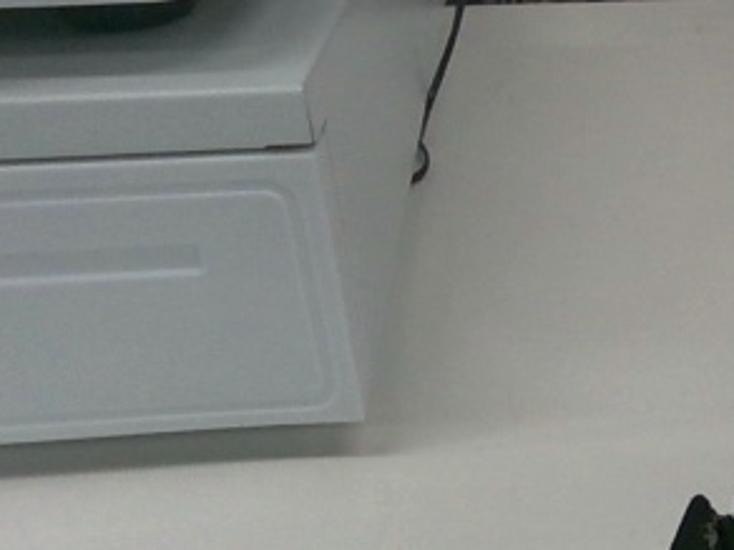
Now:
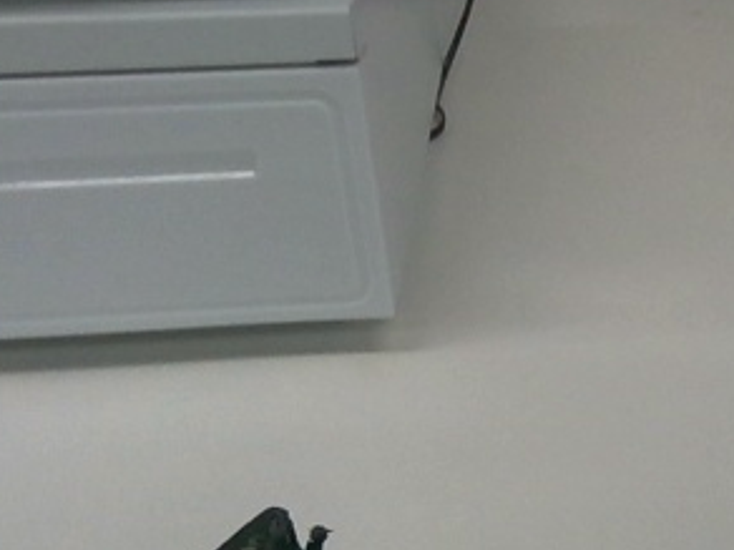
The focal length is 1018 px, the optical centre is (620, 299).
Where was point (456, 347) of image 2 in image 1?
[434, 449]
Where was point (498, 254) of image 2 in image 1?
[484, 328]
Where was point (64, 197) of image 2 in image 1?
out of view
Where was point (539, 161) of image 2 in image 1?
[530, 210]
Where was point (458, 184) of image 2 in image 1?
[442, 238]
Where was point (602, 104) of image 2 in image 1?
[599, 139]
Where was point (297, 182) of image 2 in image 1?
[249, 278]
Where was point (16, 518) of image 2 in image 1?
out of view
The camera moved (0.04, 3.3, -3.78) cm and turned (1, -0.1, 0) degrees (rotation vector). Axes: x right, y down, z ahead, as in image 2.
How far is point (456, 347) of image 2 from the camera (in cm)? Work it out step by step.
Match in image 1: (434, 449)
Lens distortion: small
Corrected for the turn = (434, 449) rotated by (-1, 0.1, 0) degrees = (435, 467)
Disparity in y = 467 - 347 = 120 px
Pixels from centre = 467 - 299 = 168 px
Depth = (focal length × move down - pixels from centre × move ahead) / disparity = (1018 × 3.3 - 168 × (-3.78)) / 120 = (3359.4 - (-635.04)) / 120 = 3994.44 / 120 = 33.3 cm
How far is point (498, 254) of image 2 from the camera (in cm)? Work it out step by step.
Match in image 1: (484, 328)
Lens distortion: small
Corrected for the turn = (484, 328) rotated by (-1, 0.1, 0) degrees = (486, 346)
Disparity in y = 346 - 254 = 92 px
Pixels from centre = 346 - 299 = 47 px
Depth = (focal length × move down - pixels from centre × move ahead) / disparity = (1018 × 3.3 - 47 × (-3.78)) / 92 = (3359.4 - (-177.66)) / 92 = 3537.06 / 92 = 38.4 cm
